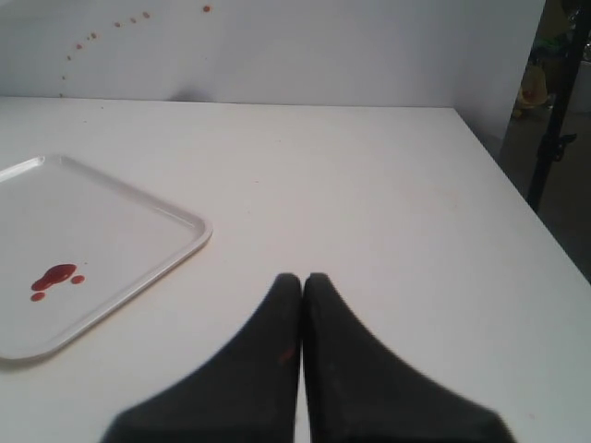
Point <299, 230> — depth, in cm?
43.5 centimeters.
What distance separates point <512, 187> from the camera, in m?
0.517 meters.
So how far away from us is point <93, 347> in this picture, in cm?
31.4 centimeters.
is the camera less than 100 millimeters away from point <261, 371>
Yes.
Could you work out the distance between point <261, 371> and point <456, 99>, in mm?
703 millimeters.
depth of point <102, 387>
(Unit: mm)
290 millimeters.
